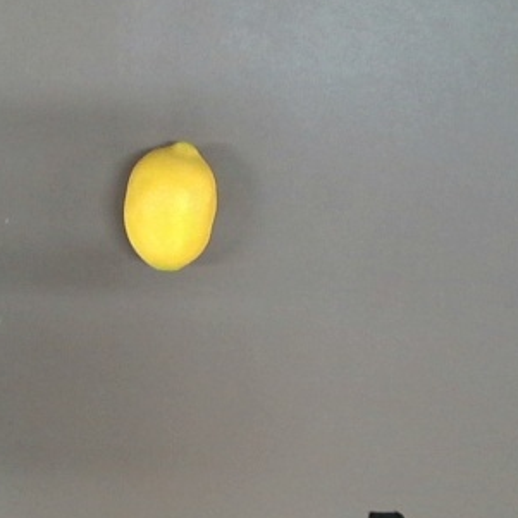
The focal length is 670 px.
(1) Please work out how wide the lemon is. A rough figure will do.
Solution: 0.06 meters
